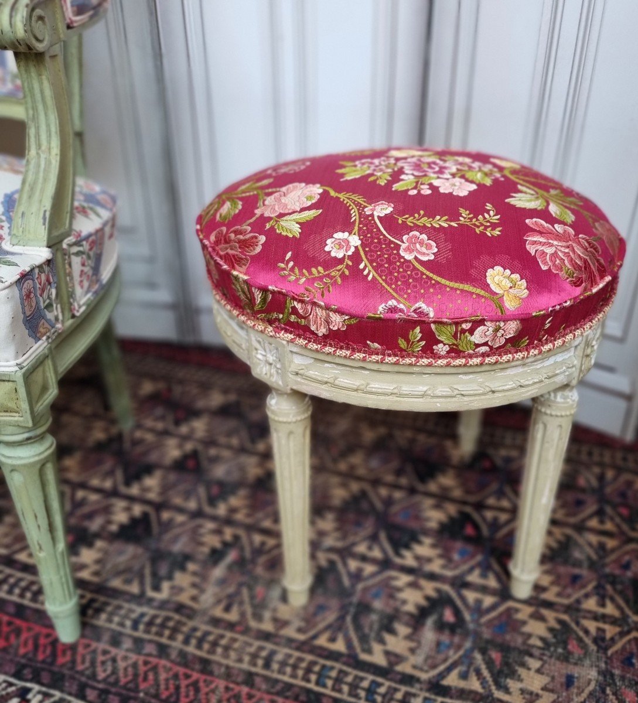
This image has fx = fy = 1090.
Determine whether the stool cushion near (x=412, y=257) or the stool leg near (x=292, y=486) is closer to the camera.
stool cushion
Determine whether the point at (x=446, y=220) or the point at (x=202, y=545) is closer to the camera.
point at (x=446, y=220)
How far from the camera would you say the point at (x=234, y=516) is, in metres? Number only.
1.61
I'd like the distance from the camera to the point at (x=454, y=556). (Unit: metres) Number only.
1.53
